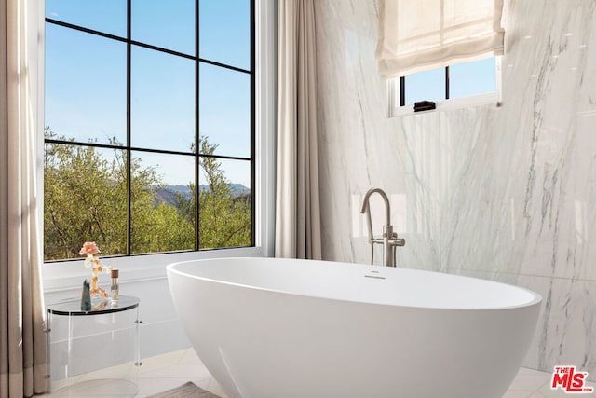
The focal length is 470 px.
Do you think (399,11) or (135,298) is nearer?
(135,298)

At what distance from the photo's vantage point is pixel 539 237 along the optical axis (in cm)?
242

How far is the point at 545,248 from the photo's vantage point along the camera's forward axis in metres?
2.40

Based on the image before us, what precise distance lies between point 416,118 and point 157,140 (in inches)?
145

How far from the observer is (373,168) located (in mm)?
3127

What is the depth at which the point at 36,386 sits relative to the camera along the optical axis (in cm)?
214

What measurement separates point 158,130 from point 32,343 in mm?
3891

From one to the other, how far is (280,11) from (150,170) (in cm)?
318

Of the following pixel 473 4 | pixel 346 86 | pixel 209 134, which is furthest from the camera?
pixel 209 134

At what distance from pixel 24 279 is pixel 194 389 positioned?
923 millimetres

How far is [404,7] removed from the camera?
2961 mm

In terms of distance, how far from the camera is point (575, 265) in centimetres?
230

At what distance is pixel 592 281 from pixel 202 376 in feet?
6.53

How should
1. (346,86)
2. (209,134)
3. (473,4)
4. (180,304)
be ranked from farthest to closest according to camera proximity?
(209,134) → (346,86) → (473,4) → (180,304)

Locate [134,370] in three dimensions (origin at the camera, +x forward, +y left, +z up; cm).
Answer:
(229, 80, -83)

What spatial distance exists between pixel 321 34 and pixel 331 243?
1.54 meters

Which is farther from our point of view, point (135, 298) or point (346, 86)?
point (346, 86)

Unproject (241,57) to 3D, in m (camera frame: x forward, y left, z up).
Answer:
(6.74, 0.81, 2.03)

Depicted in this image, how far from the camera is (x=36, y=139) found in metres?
2.30

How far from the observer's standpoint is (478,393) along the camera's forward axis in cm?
151

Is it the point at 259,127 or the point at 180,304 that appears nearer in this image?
the point at 180,304

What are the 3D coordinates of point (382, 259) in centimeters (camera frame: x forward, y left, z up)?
(307, -55, -40)

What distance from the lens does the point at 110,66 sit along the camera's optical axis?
219 inches
